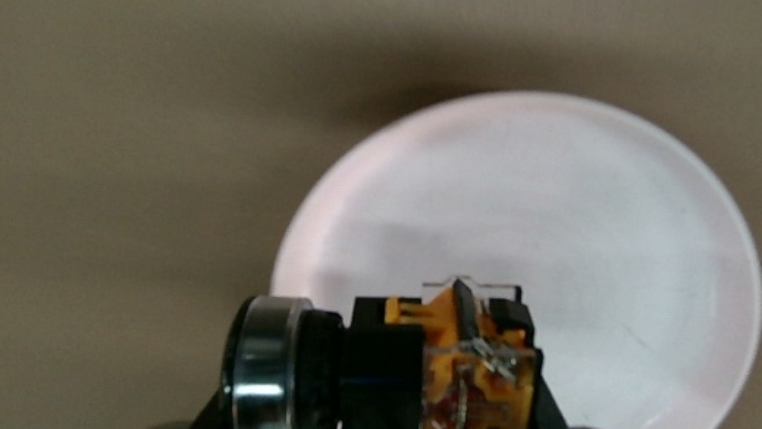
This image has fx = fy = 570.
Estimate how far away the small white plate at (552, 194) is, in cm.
21.6
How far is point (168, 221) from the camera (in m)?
0.23
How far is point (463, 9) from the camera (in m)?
0.21
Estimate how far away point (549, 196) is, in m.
0.22
